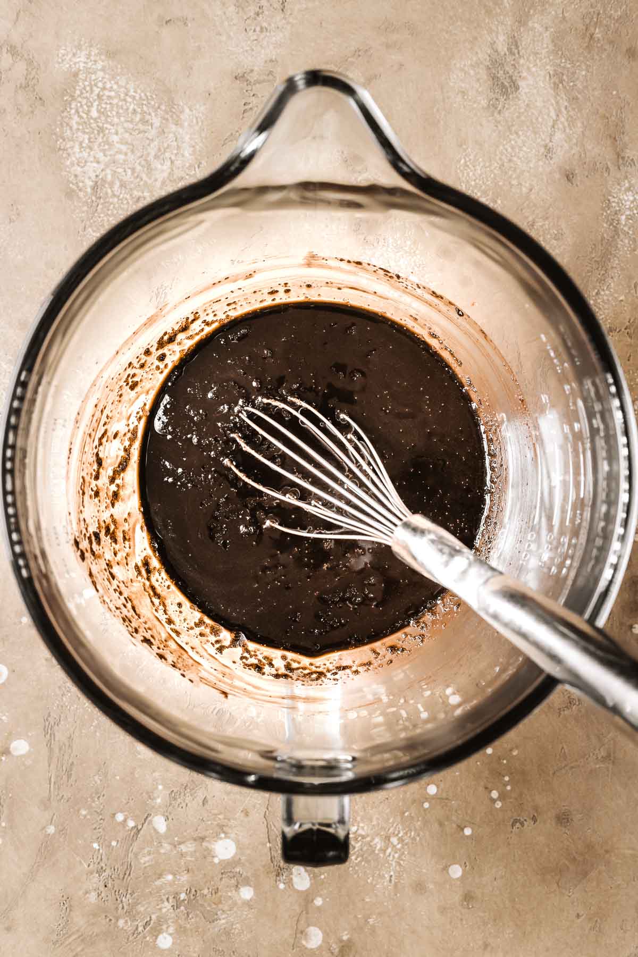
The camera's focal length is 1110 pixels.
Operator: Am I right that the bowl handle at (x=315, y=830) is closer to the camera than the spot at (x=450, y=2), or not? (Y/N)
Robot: Y.
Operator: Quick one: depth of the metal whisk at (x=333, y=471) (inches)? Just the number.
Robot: 16.5
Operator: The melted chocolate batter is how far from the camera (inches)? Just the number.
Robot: 17.5
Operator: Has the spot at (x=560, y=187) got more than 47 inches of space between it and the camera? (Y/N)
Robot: N.
